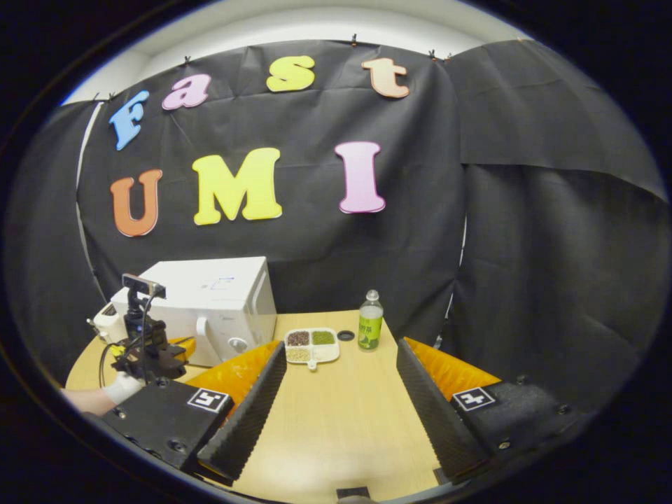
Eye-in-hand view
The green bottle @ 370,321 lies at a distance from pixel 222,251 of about 24.6 inches.
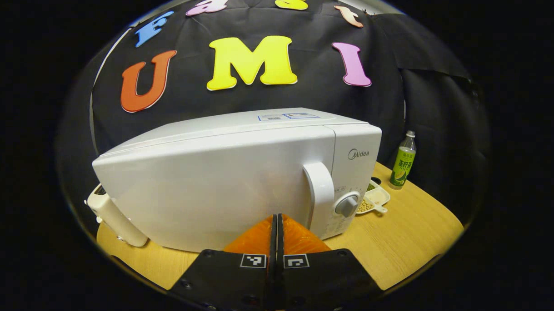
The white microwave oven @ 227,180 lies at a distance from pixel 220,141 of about 1.4 inches.
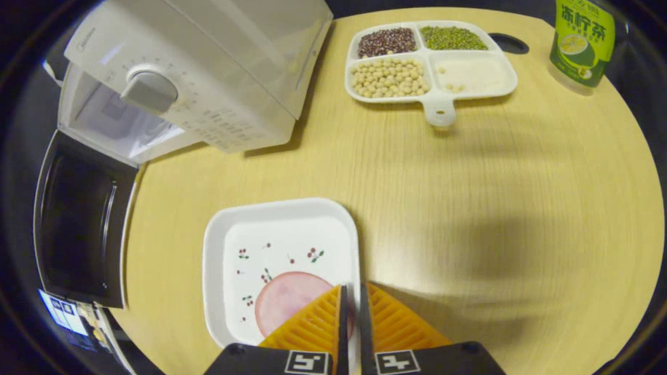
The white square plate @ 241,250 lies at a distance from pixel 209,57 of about 6.7 inches.
